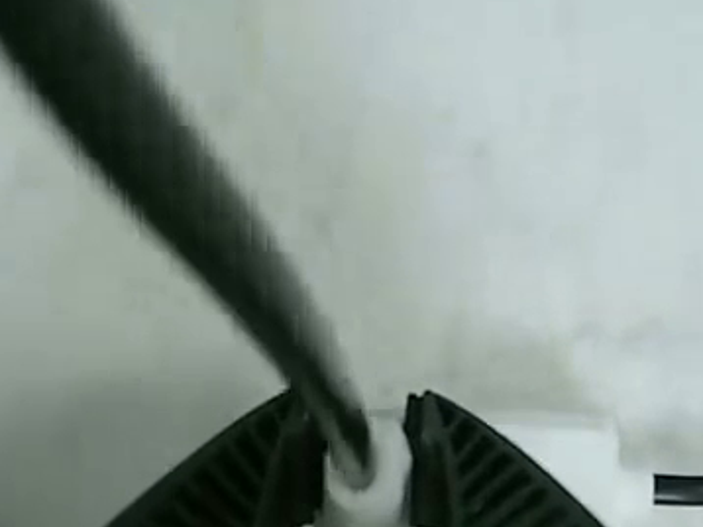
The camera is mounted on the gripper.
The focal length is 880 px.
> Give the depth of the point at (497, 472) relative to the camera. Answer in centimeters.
The camera is separated from the point at (497, 472) by 11.3 centimeters.
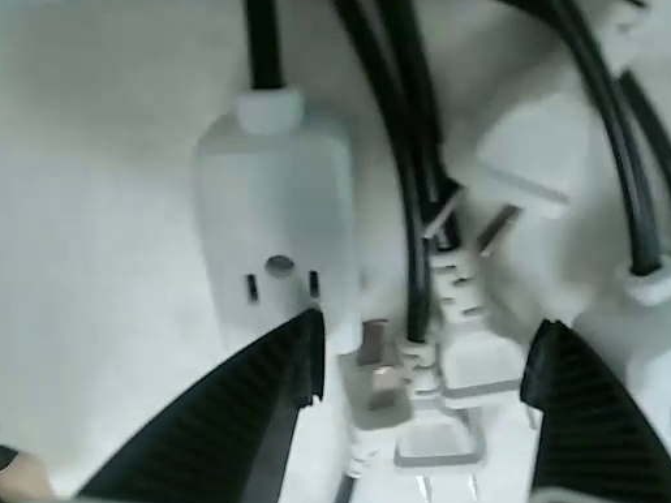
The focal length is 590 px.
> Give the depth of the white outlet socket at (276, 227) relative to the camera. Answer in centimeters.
The camera is separated from the white outlet socket at (276, 227) by 10.8 centimeters.
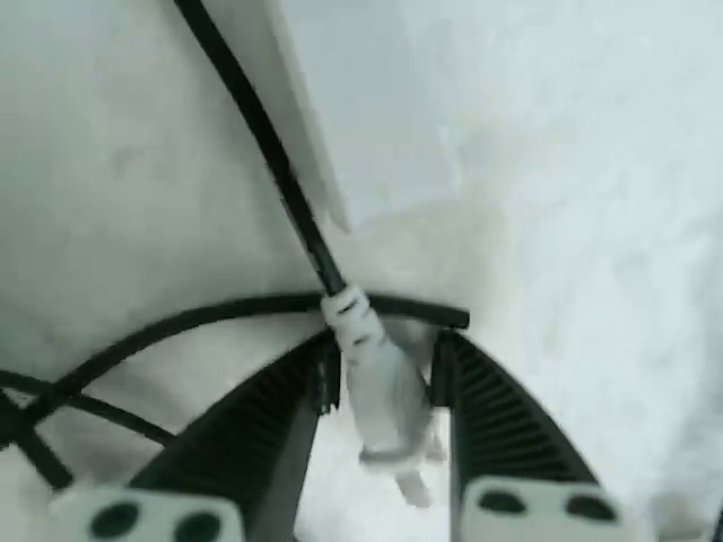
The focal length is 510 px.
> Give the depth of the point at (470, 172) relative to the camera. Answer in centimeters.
The camera is separated from the point at (470, 172) by 11.3 centimeters.
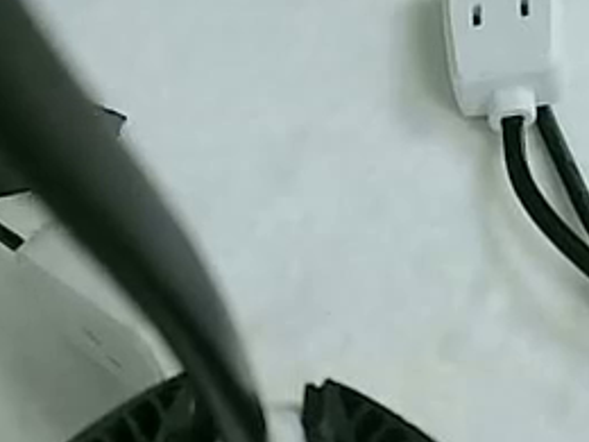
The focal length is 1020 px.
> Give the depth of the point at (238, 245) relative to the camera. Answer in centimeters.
The camera is separated from the point at (238, 245) by 24.7 centimeters.
